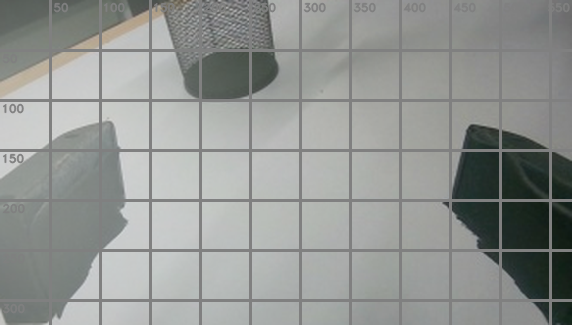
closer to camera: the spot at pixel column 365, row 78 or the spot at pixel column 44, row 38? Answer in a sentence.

Measured from the camera, the closer of the spot at pixel column 365, row 78 and the spot at pixel column 44, row 38 is the spot at pixel column 365, row 78.

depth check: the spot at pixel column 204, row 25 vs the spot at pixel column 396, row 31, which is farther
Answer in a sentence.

Between the spot at pixel column 204, row 25 and the spot at pixel column 396, row 31, the greater distance from the camera belongs to the spot at pixel column 396, row 31.

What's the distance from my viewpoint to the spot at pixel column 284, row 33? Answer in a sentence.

In this image, the depth of the spot at pixel column 284, row 33 is roughly 15.0 inches.

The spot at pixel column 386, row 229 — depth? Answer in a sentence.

Seen from the camera, the spot at pixel column 386, row 229 lies at a depth of 7.4 inches.

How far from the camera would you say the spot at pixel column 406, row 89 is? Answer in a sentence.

The camera sees the spot at pixel column 406, row 89 at a depth of 11.0 inches.

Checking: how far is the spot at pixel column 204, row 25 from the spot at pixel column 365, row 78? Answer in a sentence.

The segment joining the spot at pixel column 204, row 25 and the spot at pixel column 365, row 78 has a length of 5.1 inches.

